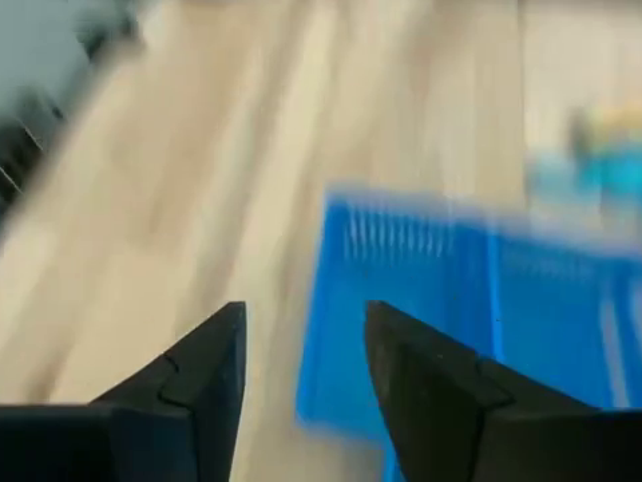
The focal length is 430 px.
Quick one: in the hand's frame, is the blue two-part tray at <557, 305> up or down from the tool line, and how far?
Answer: The gripper should go 3.9in down.
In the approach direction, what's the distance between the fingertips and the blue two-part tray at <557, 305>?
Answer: Looks like 7.3in.
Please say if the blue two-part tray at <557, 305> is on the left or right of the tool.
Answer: That's right.
